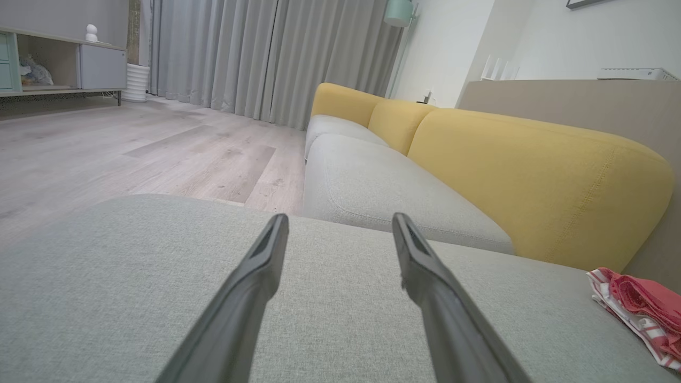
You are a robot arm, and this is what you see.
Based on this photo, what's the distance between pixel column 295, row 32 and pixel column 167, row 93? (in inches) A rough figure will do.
About 71in apart.

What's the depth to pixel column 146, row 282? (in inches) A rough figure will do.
About 9in from the camera.

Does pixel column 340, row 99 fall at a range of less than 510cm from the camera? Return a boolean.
true

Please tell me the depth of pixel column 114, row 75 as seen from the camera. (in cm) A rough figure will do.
I'd say 216cm.

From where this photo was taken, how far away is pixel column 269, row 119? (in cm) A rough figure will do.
Close to 358cm.

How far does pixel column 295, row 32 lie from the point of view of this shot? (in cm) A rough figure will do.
I'd estimate 326cm.

